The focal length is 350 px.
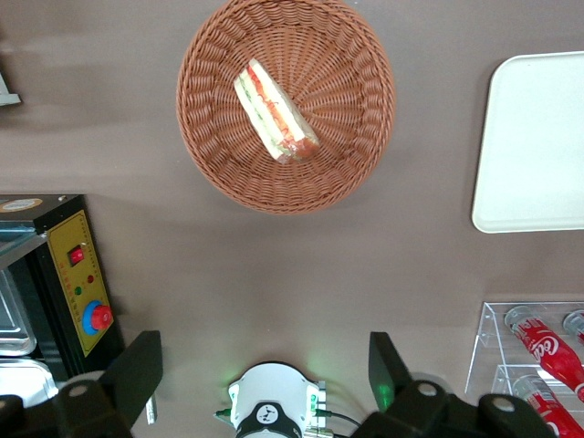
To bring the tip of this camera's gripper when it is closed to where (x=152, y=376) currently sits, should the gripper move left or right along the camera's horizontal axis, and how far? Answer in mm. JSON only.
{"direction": "left", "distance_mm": 45}

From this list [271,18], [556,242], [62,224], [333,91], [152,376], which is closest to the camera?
[152,376]

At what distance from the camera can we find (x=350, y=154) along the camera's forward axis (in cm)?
52.5

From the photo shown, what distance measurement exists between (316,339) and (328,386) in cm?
12.6

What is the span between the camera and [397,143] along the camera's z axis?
21.17 inches

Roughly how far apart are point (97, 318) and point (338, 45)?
1.909ft

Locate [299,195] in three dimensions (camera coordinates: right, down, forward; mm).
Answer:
(8, -43, 538)

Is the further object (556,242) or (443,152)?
(556,242)

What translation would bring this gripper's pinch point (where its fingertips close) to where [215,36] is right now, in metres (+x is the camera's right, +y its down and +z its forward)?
(-0.088, -0.292, 0.285)

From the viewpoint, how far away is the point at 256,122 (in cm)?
44.3

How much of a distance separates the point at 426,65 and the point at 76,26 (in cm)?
49.2

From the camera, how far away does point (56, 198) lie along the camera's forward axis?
56.4 cm

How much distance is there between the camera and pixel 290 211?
20.78 inches

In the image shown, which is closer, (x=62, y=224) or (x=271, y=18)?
(x=271, y=18)

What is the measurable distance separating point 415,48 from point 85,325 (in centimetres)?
66.3

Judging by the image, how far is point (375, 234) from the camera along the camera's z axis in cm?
59.8

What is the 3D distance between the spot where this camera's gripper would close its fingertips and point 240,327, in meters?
0.551

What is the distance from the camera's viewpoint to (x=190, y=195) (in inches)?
22.95

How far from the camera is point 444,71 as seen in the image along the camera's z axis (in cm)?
49.5

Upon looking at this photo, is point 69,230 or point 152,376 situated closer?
point 152,376

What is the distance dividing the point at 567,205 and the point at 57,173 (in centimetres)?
82.9

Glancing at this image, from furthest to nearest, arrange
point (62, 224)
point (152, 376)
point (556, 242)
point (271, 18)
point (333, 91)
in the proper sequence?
point (556, 242) → point (62, 224) → point (333, 91) → point (271, 18) → point (152, 376)

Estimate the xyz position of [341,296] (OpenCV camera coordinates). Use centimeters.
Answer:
(8.7, 13.3, 65.0)

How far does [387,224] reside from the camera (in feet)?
1.936

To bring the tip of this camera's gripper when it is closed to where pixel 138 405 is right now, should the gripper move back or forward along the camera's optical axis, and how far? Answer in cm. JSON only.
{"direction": "back", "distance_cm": 3.7}

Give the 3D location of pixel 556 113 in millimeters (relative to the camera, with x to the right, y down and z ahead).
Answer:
(381, -161, 512)

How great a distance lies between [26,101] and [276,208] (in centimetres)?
41.0
